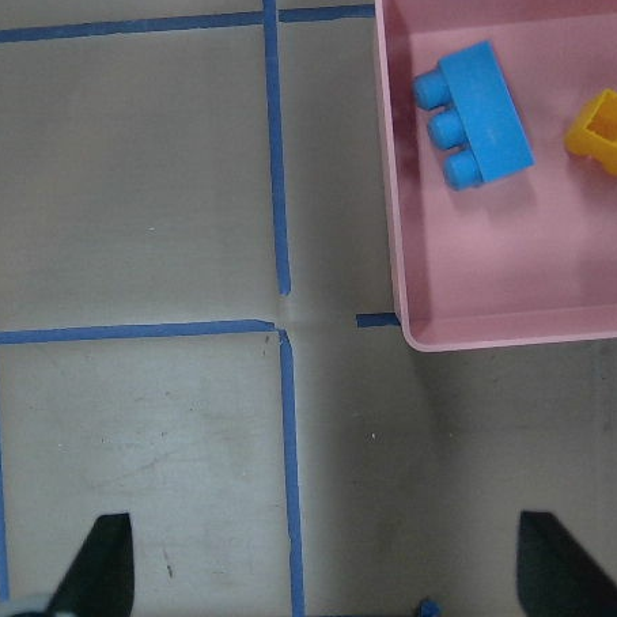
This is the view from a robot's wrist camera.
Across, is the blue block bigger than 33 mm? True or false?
True

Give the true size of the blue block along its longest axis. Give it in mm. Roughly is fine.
Around 94 mm

